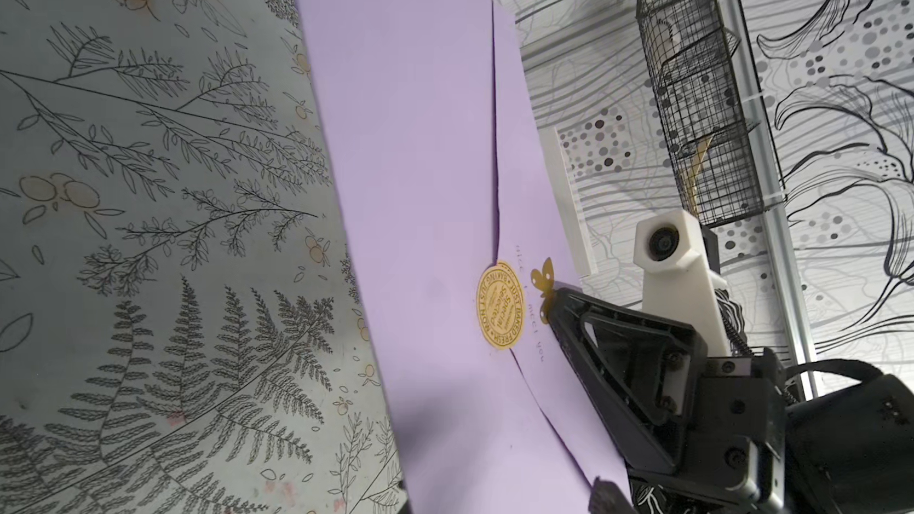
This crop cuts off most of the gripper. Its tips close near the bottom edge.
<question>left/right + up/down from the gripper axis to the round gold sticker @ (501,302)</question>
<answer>0.3 cm to the left, then 2.8 cm up</answer>
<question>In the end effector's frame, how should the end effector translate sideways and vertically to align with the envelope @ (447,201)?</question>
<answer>1.7 cm to the left, then 6.2 cm up</answer>
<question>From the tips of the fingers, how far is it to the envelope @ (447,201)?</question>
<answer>about 7.5 cm</answer>
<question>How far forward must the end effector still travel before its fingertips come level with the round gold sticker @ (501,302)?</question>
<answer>about 4.7 cm</answer>
